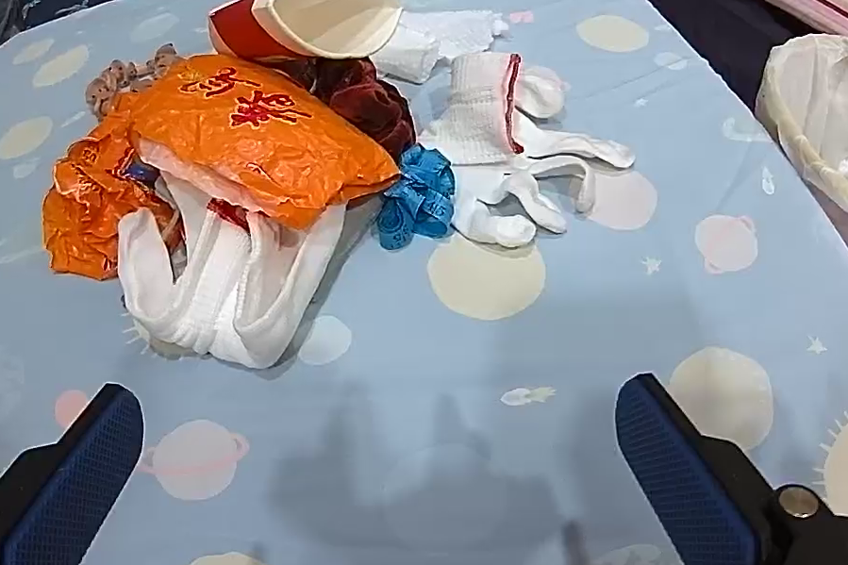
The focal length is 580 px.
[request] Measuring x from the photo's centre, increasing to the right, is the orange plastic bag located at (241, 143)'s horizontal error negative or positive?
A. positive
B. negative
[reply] B. negative
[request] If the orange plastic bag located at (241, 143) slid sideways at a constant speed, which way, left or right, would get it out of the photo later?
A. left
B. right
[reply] B. right
